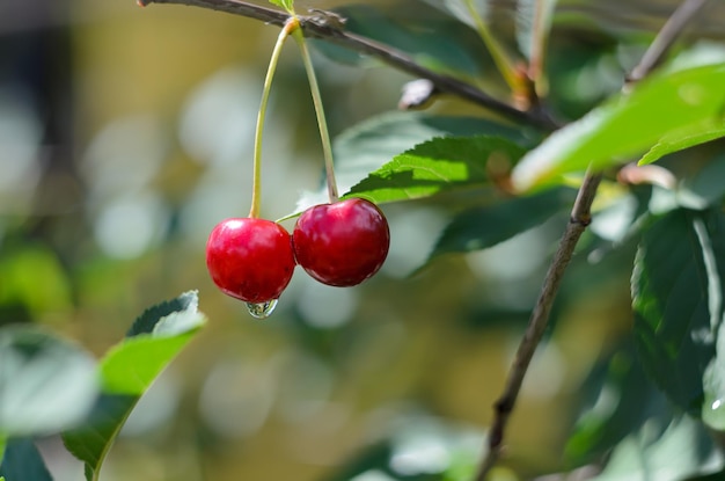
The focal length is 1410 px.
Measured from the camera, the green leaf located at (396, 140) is 34.7 centimeters away.
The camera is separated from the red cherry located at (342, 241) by 28.5 centimeters.
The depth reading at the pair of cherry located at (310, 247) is 29.0 centimeters.
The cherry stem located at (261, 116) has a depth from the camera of 29.6 centimeters.
